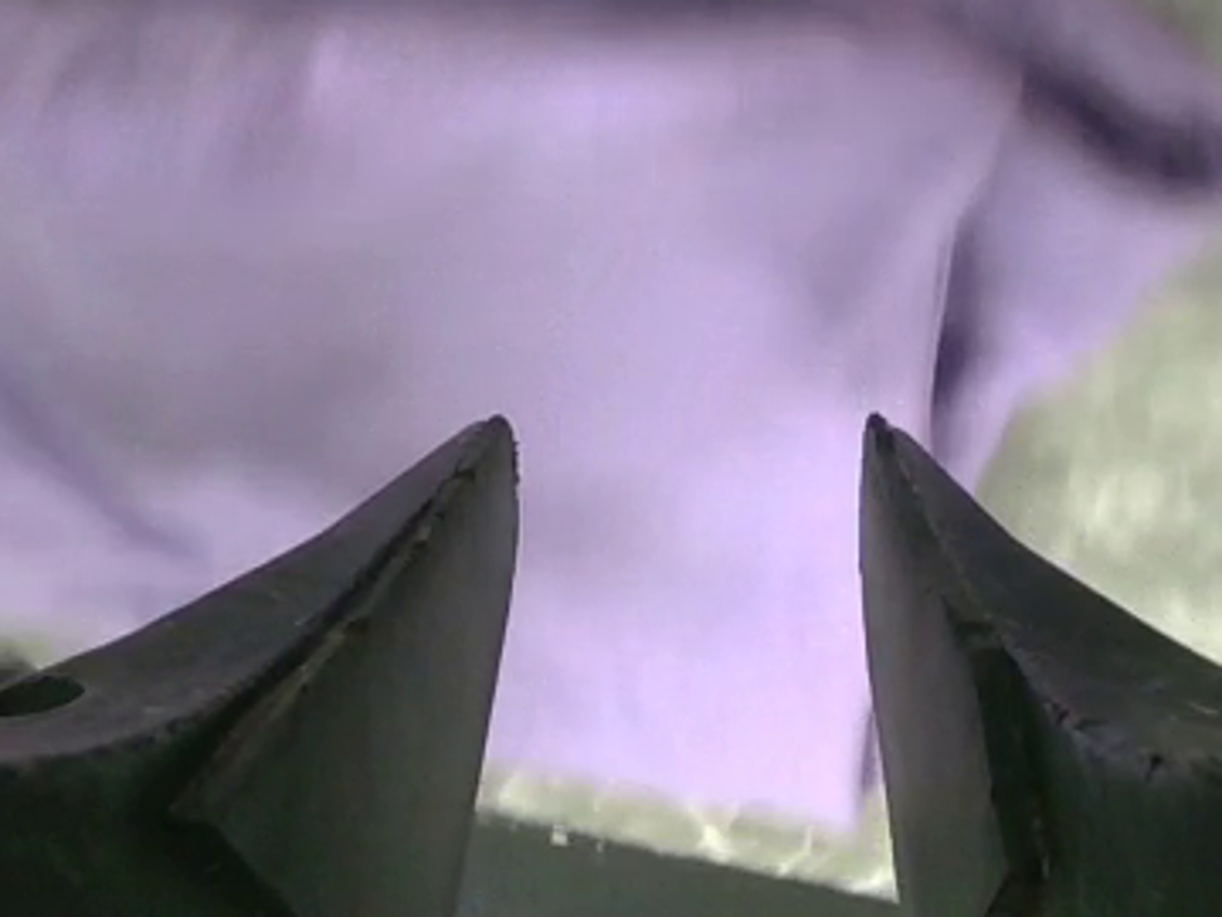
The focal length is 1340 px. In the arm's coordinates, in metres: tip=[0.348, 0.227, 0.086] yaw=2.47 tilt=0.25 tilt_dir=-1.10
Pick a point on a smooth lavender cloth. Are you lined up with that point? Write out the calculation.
Smooth lavender cloth: at (690, 144)
Going straight down, the gripper lands at: (772, 191)
Error right in the picture: about -0.011 m
Error up in the picture: about 0.006 m
Picture right, in the arm's axes = (cos(yaw), sin(yaw)) = (cos(2.47), sin(2.47)) = (-0.783, 0.622)
Picture up, in the arm's axes = (-sin(yaw), cos(yaw)) = (-0.622, -0.783)
Move = error right * picture right + error up * picture up = -0.011 * (-0.783, 0.622) + 0.006 * (-0.622, -0.783) = (0.005, -0.012) m
Target = tip + move = (0.348, 0.227) + (0.005, -0.012) = (0.353, 0.215) m
Length of the move = sqrt(0.005^2 + (-0.012)^2) = 0.013 m
Lined up (within 0.02 m)? 0.013 < 0.02, so yes
